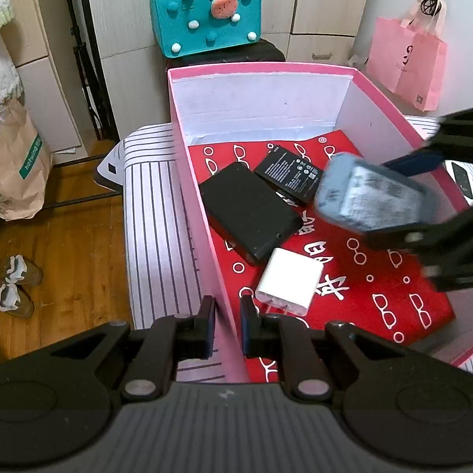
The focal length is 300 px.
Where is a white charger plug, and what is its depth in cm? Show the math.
Position in the image: (290, 283)
Edges: (263, 271), (315, 291)
Apparent size = sqrt((315 - 263)^2 + (291 - 271)^2) = 56 px
True size: about 4.3 cm
Distance = focal length * true size / apparent size = 300 * 4.3 / 56 = 23.0 cm
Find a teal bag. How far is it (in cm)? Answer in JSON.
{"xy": [206, 18], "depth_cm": 64.0}
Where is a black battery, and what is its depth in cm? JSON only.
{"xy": [288, 171], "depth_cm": 29.8}
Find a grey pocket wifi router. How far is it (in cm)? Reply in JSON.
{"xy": [367, 195], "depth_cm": 20.1}
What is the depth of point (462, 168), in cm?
35.1
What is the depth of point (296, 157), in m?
0.306
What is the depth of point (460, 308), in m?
0.193
